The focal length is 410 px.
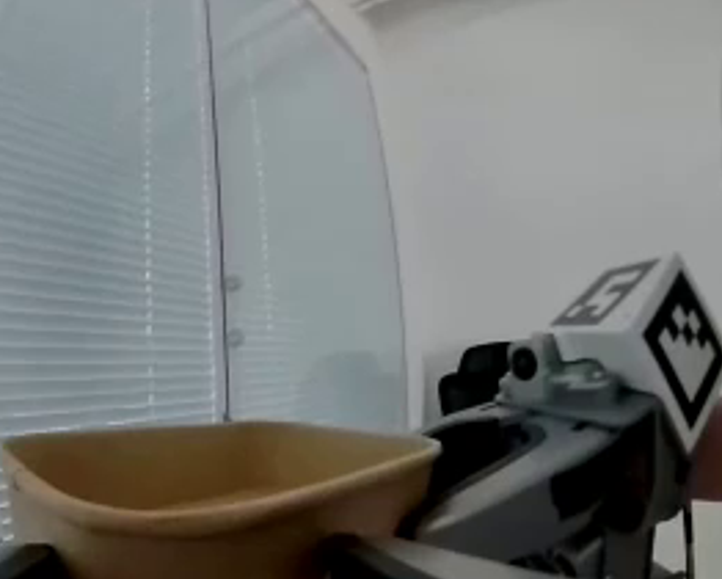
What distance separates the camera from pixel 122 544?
0.06 m

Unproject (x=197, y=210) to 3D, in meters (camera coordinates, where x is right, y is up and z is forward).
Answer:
(-0.293, 0.154, 0.731)

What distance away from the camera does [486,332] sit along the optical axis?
1759 mm

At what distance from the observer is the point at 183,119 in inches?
29.01

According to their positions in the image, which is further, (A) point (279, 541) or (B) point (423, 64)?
(B) point (423, 64)

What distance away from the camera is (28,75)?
1.472 feet

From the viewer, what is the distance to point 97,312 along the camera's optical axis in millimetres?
500

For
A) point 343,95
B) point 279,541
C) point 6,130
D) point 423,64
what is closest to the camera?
point 279,541

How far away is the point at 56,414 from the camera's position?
41.1 centimetres

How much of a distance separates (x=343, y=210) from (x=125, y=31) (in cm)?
80.4

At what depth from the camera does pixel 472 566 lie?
0.227 ft

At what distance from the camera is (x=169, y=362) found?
1.998 ft

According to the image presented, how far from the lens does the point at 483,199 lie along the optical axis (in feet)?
6.00

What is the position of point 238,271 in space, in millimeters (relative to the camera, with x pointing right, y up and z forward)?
(-237, 40, 807)

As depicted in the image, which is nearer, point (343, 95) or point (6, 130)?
point (6, 130)

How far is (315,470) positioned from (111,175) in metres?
0.60

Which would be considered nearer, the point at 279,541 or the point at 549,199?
the point at 279,541

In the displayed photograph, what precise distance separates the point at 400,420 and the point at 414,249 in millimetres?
719

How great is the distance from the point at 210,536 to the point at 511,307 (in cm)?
178.8

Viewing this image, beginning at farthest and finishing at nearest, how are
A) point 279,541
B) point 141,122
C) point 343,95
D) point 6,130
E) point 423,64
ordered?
point 423,64 > point 343,95 > point 141,122 > point 6,130 > point 279,541

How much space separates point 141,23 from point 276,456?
87.2cm

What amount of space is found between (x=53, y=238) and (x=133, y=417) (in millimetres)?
290

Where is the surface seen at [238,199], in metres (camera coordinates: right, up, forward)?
(-0.245, 0.193, 0.848)
